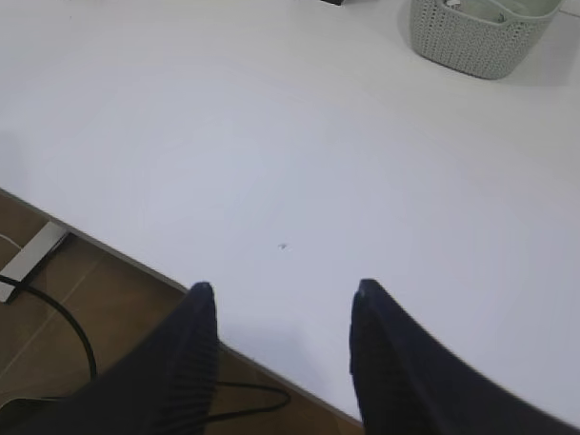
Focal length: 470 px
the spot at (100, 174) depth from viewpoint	444 mm.
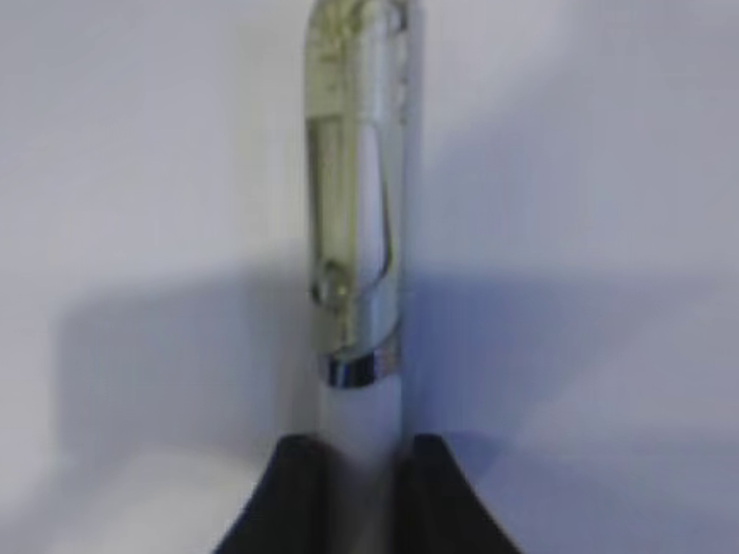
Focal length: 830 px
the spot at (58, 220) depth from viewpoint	117 mm.
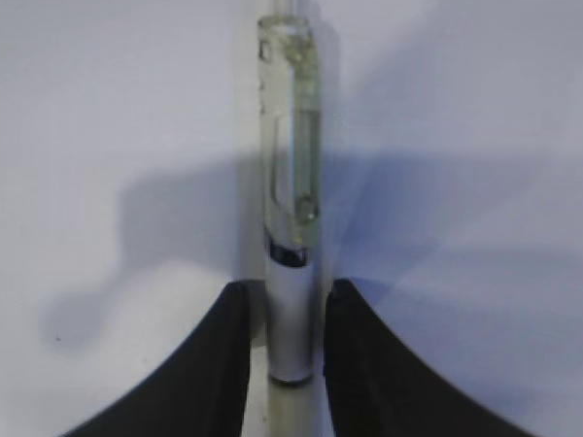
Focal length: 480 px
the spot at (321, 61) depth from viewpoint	106 mm.
